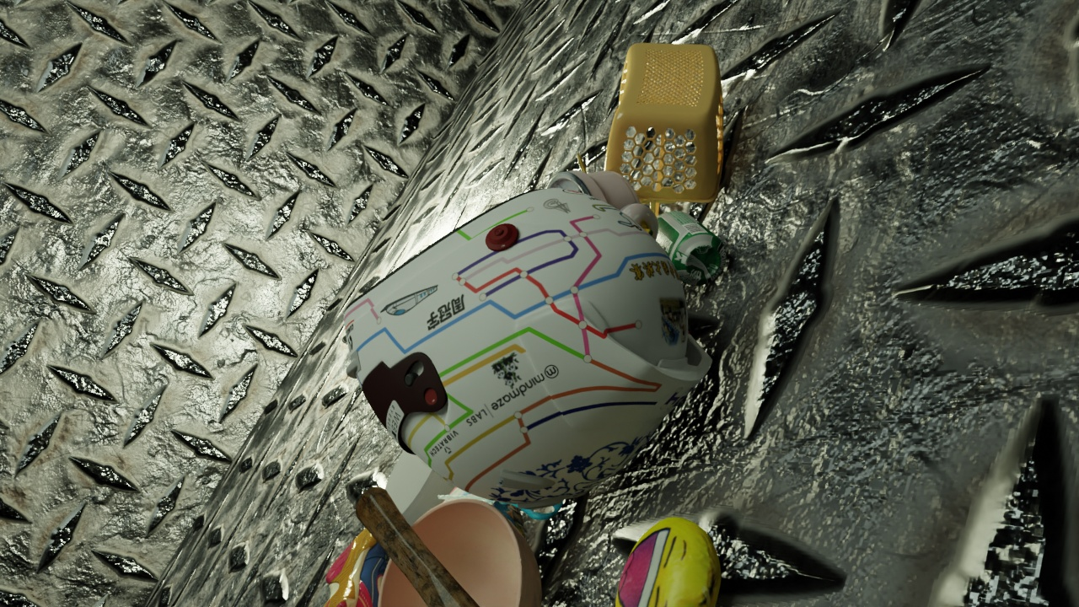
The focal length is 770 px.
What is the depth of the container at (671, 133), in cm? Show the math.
Edge pixels: (663, 44), (663, 203)
Physical size ≈ 17.8 cm
Size in pixels = 203 − 44 = 159 px
Depth = focal length × physical size ÷ size in pixels = 770 × 17.8 ÷ 159 = 86.2 cm
